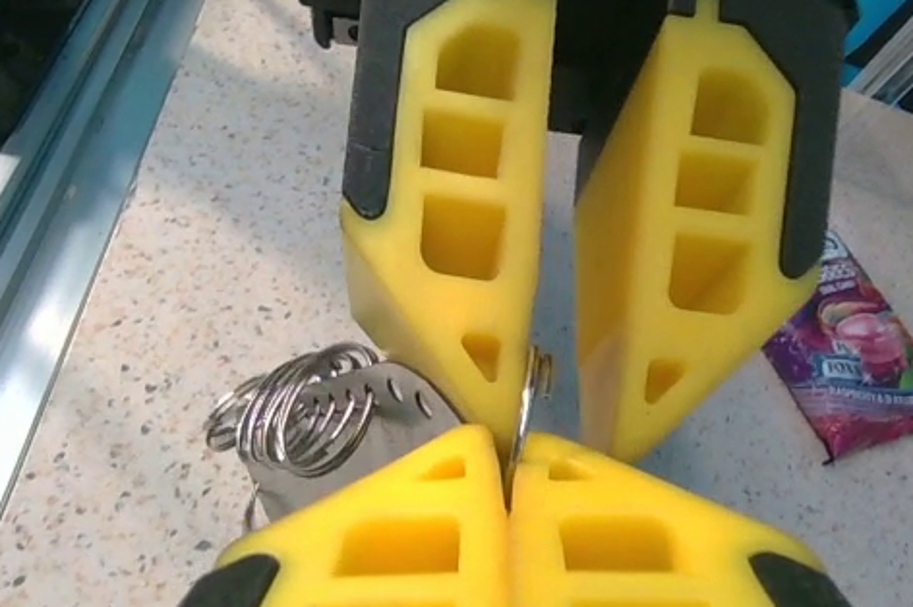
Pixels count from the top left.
### Cutting a taut straight cable from the camera to each object, which object, the holed metal key at pixel x=397, y=397 or the purple snack packet at pixel x=855, y=358, gets the longer cable?
the purple snack packet

### If the purple snack packet at pixel x=855, y=358 and the holed metal key at pixel x=397, y=397 were swept rightward together in the camera's view, which of the purple snack packet at pixel x=855, y=358 or the holed metal key at pixel x=397, y=397 would be at the back, liable to be bumped from behind?
the holed metal key

### If I want to set a napkin beside the holed metal key at pixel x=397, y=397 on the side away from the purple snack packet at pixel x=855, y=358, which side of the holed metal key at pixel x=397, y=397 is that in the image, right or left?
left

